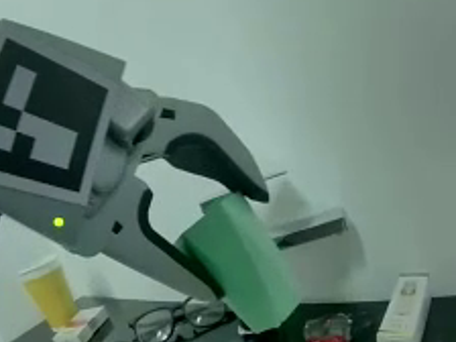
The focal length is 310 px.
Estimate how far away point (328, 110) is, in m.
0.305
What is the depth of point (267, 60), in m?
0.316
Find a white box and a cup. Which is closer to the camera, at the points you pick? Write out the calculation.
White box: at (402, 312), depth: about 25.7 cm
Cup: at (239, 259), depth: about 20.7 cm
Depths: 20.7 < 25.7
Closer to the camera: cup
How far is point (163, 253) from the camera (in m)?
0.185
